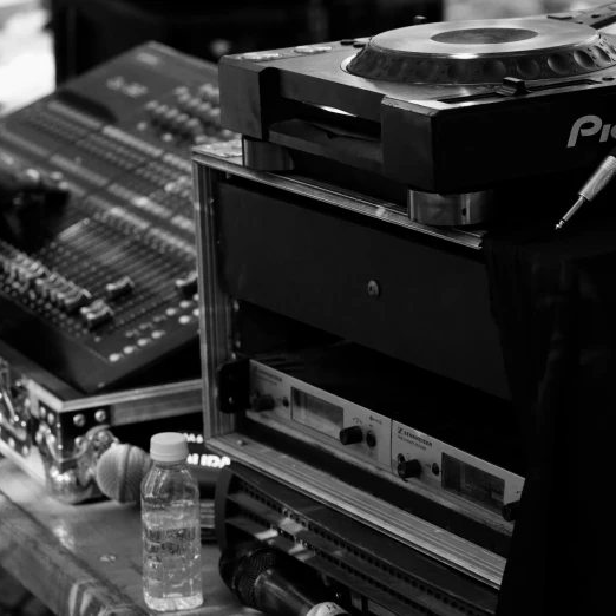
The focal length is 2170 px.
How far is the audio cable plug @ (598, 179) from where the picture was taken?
5.3 ft
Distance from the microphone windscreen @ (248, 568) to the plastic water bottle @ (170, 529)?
0.3 ft
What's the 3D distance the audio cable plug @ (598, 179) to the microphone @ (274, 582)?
1.5 ft
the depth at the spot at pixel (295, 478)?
6.1 ft
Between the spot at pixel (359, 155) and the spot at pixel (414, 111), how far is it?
0.3 ft
